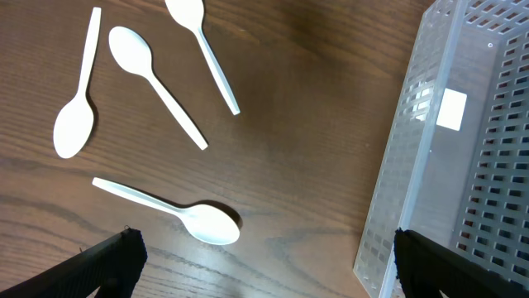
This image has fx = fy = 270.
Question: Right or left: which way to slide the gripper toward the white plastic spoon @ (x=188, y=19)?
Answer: Left

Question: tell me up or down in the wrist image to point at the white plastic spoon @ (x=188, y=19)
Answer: Up

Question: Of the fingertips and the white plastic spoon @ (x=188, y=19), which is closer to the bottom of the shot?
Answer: The fingertips

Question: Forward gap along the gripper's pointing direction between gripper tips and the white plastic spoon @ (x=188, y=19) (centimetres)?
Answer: ~25.8 cm

